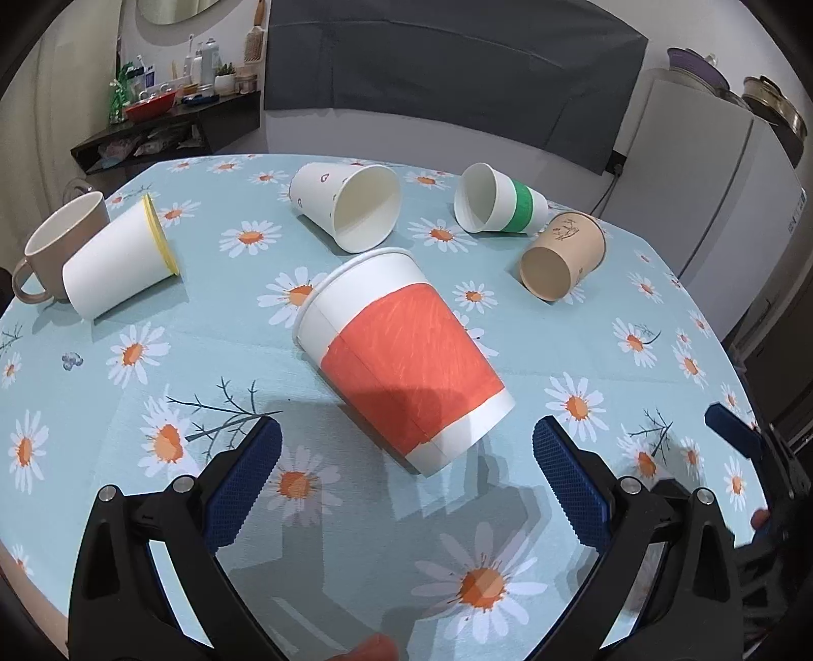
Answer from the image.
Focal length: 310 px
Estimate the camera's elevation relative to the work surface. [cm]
15.1 centimetres
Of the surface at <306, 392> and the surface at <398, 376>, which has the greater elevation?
The surface at <398, 376>
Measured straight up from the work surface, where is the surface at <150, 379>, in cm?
0.0 centimetres
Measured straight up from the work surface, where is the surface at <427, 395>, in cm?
5.3 centimetres
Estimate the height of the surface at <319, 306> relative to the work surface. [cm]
5.7 centimetres
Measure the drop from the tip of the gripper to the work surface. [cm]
3.2 centimetres
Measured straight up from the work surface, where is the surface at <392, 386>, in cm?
5.0 centimetres
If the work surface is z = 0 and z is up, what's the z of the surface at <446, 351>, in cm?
6.1 centimetres
